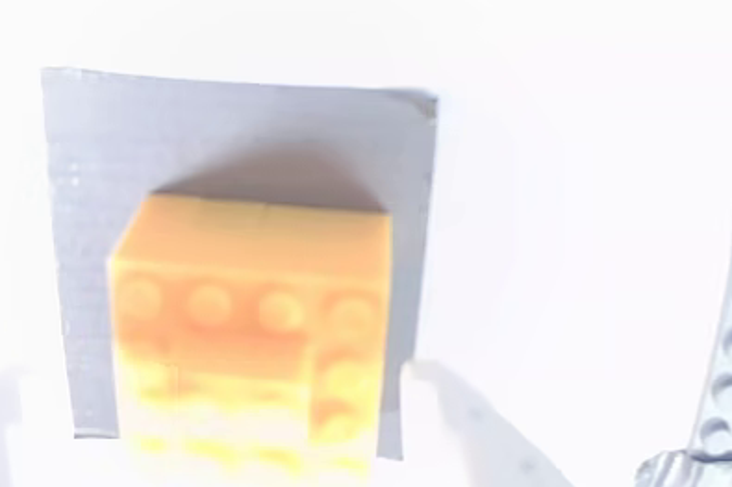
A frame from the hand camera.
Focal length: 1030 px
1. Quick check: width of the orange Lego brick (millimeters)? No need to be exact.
31 millimeters
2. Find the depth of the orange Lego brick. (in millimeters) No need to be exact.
114 millimeters
